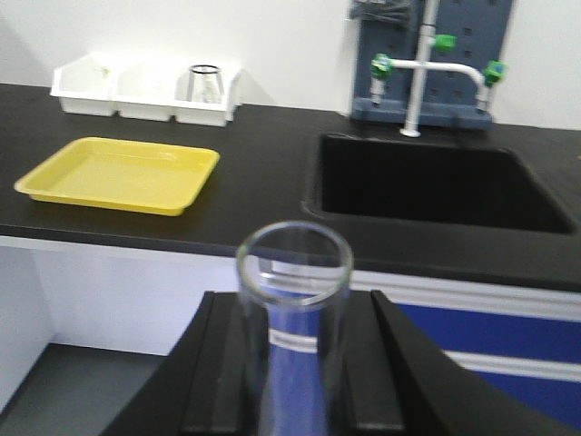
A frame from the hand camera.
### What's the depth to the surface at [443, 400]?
About 0.075 metres.

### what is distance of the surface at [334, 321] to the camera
About 0.098 metres.

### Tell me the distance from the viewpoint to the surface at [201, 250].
About 0.771 metres.

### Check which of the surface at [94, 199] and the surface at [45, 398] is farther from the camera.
The surface at [45, 398].

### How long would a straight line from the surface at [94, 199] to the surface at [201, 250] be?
About 0.228 metres.

